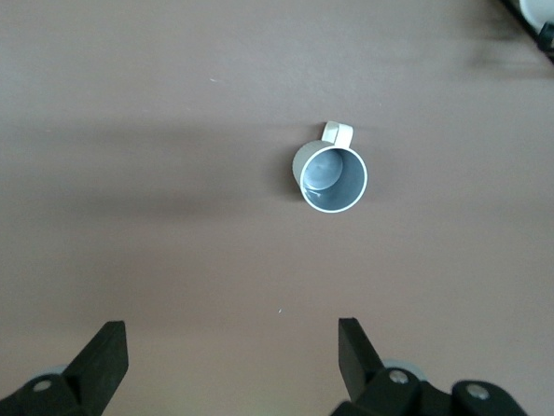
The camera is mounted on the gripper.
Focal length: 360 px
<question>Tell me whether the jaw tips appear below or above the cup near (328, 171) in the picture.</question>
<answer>In the picture, the jaw tips are below the cup near (328, 171).</answer>
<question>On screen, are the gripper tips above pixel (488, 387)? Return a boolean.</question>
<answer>True.</answer>
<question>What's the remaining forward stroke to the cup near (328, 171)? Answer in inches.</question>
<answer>About 14.3 inches, forward only.</answer>
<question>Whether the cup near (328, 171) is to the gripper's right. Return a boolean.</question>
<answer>True</answer>
